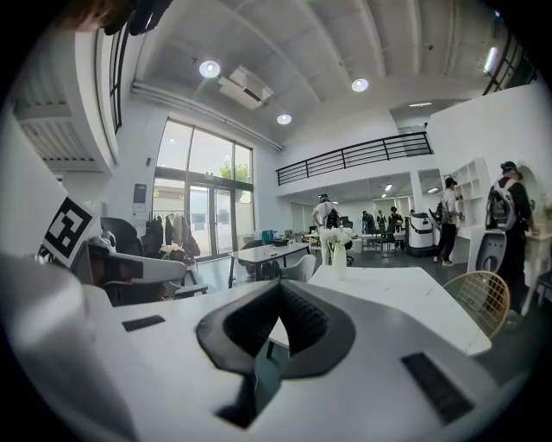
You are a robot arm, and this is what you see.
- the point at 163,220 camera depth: 2.68 meters
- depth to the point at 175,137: 2.99 meters
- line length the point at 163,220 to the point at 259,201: 3.40 meters
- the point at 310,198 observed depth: 6.43 meters
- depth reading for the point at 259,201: 5.22 meters
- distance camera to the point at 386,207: 5.34 meters
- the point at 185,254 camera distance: 3.01 meters
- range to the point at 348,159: 3.98 meters
